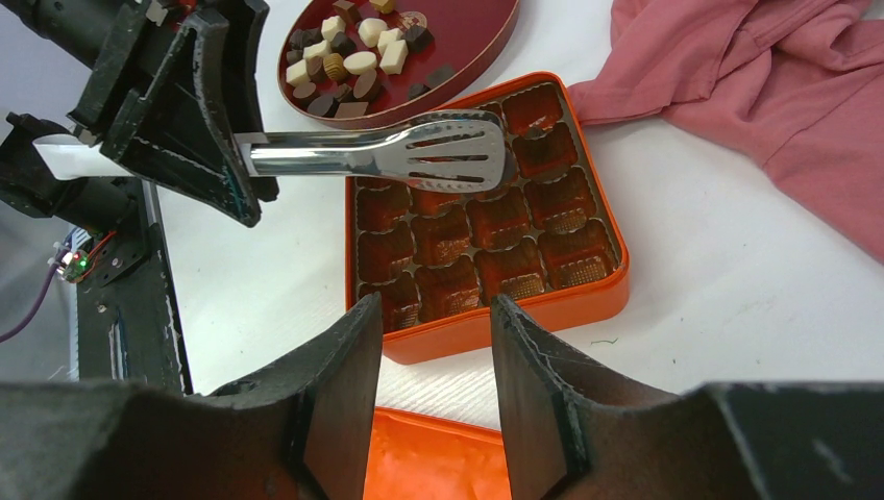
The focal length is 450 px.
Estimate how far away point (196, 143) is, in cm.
24.6
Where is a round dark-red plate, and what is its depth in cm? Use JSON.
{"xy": [470, 25], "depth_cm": 47.9}
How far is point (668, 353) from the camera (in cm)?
27.6
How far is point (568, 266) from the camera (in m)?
0.311
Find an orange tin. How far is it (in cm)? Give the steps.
Location: (523, 240)
Edges: (347, 276), (599, 184)
Apparent size = √((599 − 347)² + (276 − 184)²) = 268 px
Actual size ≈ 18.0 cm
Depth = focal length × actual size / apparent size = 450 × 18.0 / 268 = 30.2 cm
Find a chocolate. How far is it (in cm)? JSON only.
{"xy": [418, 36], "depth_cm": 48.1}
